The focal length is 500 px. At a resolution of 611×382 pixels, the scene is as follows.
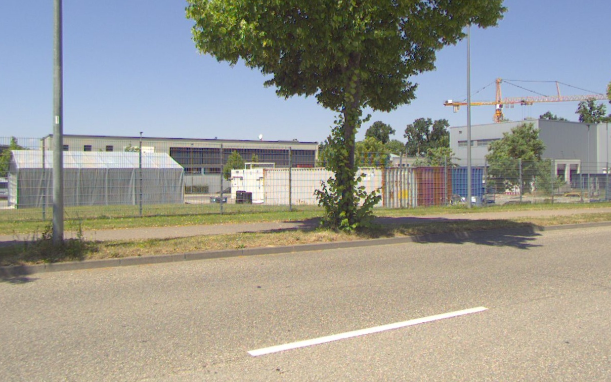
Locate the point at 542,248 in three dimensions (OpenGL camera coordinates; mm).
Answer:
(4347, -999, -9538)

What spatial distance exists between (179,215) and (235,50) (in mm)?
5385

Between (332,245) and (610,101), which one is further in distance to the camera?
(610,101)

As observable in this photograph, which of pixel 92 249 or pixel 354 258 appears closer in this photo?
pixel 92 249

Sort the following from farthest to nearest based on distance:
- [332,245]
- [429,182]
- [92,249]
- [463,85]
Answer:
[429,182] > [463,85] > [332,245] > [92,249]

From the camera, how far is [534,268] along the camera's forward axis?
7.67 meters

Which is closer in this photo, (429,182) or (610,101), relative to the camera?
(610,101)

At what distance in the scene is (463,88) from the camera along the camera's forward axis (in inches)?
780

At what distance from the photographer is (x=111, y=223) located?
1135cm

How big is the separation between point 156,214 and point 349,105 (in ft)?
19.7

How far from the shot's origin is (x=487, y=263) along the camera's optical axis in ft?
26.1

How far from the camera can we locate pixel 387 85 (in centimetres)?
1153

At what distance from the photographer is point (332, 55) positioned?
985cm

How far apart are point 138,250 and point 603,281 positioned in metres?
6.55

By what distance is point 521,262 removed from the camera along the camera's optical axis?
26.9ft

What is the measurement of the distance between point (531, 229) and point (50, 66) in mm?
10799

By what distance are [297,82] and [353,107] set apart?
1667 millimetres

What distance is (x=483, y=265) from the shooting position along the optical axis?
774 cm

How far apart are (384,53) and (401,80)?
2.20m

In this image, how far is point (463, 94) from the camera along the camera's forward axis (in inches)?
782

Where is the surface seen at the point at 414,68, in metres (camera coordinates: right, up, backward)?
(2.60, 2.84, -12.01)

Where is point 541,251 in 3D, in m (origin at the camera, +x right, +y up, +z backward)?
(4.21, -1.03, -9.25)

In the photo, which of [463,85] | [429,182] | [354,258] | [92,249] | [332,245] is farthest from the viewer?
[429,182]
